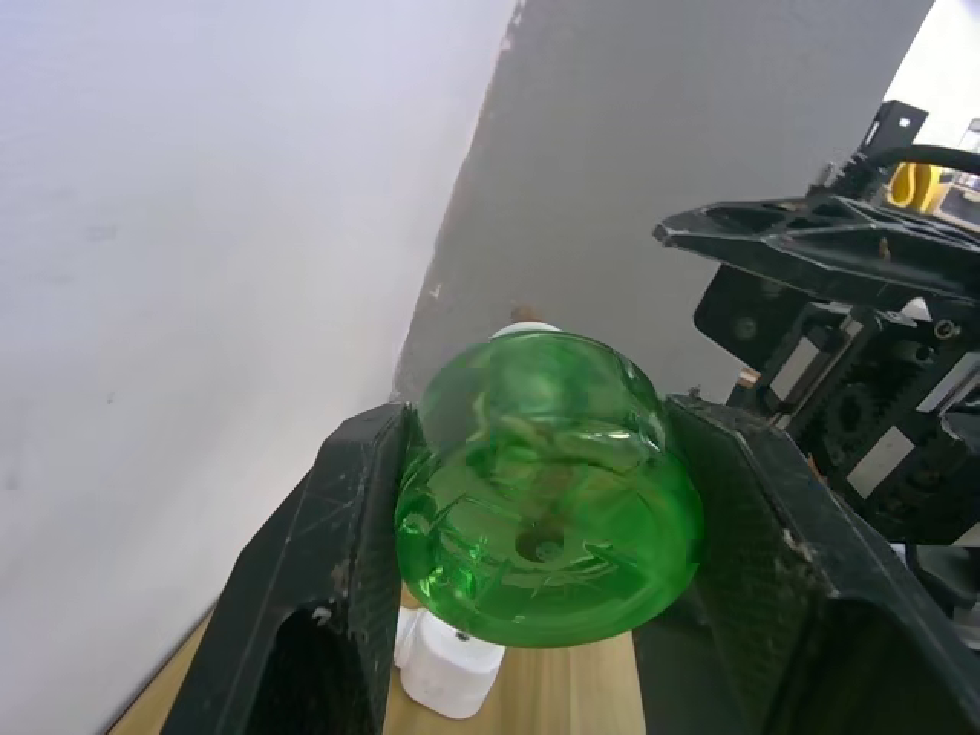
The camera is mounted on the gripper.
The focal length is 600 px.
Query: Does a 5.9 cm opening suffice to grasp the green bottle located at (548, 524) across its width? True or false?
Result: true
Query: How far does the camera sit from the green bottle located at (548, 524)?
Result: 8.1 cm
